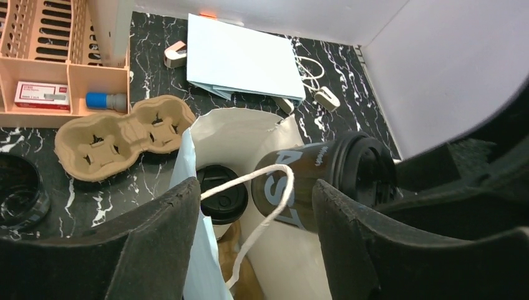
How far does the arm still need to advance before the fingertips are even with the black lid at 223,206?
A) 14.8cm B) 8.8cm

B

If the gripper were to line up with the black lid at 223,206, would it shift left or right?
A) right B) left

B

